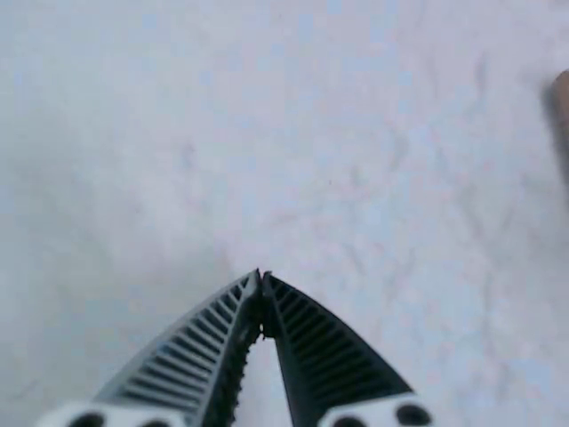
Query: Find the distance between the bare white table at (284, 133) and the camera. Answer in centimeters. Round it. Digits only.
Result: 17
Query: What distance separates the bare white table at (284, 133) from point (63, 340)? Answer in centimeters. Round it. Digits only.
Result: 12
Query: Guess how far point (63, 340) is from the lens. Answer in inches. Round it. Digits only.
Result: 6
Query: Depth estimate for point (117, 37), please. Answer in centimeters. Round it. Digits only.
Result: 19
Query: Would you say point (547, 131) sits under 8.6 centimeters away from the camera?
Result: No.
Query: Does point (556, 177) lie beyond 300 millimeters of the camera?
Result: No.
